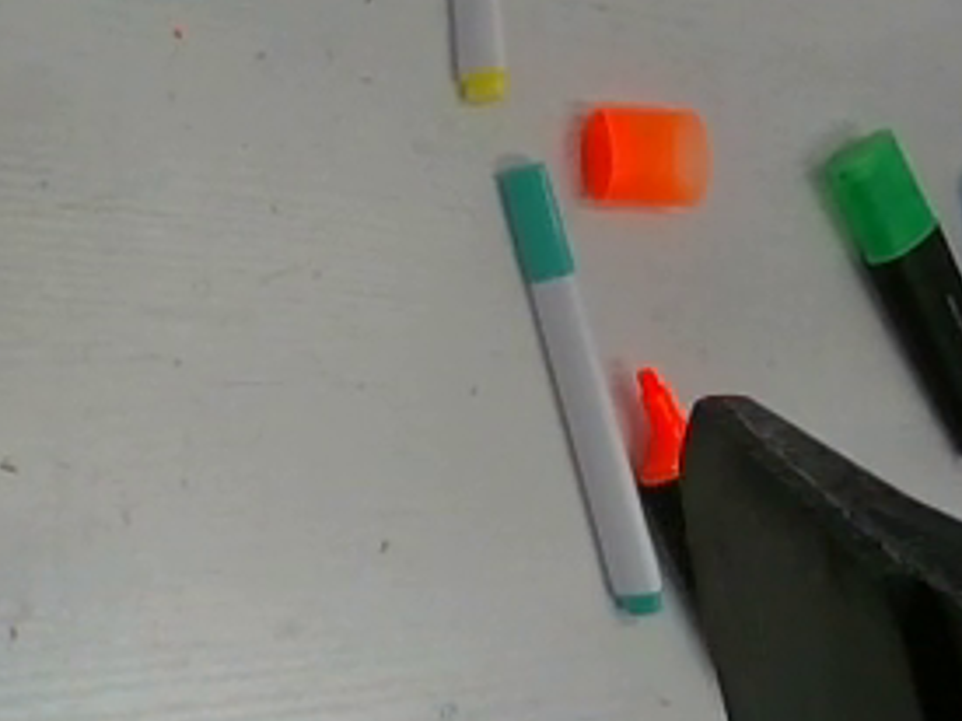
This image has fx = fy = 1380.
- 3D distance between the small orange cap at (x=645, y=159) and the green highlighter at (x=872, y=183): 8.0 centimeters
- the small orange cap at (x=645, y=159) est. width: 3.6 centimeters
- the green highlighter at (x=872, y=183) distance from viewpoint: 40.0 centimeters
